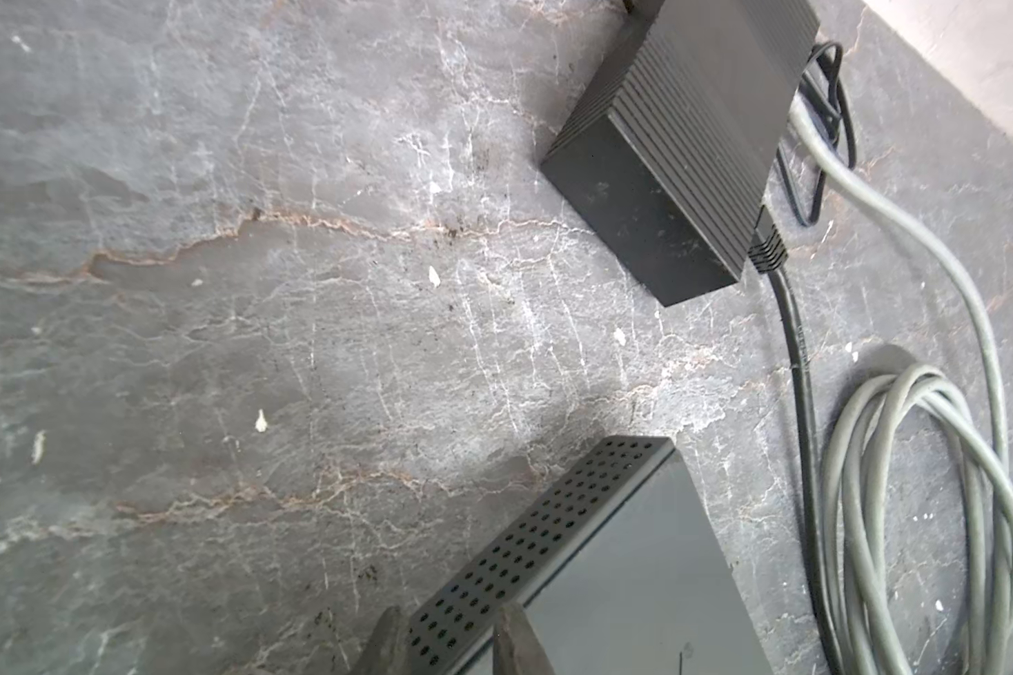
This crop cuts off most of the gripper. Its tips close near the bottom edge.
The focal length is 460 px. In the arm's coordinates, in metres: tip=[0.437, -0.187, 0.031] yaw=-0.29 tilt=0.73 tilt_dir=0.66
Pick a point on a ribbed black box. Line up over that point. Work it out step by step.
Ribbed black box: pixel (660, 157)
Going straight down, the gripper lands at: (399, 599)
Error right in the picture: about 0.065 m
Error up in the picture: about 0.112 m
Picture right, in the arm's axes = (cos(yaw), sin(yaw)) = (cos(-0.29), sin(-0.29)) = (0.958, -0.286)
Picture up, in the arm's axes = (-sin(yaw), cos(yaw)) = (0.286, 0.958)
Move = error right * picture right + error up * picture up = 0.065 * (0.958, -0.286) + 0.112 * (0.286, 0.958) = (0.094, 0.089) m
Goal = tip + move = (0.437, -0.187) + (0.094, 0.089) = (0.531, -0.098) m
Distance to move = sqrt(0.094^2 + 0.089^2) = 0.129 m
Lined up before moving (within 0.02 m)? 0.129 >= 0.02, so no
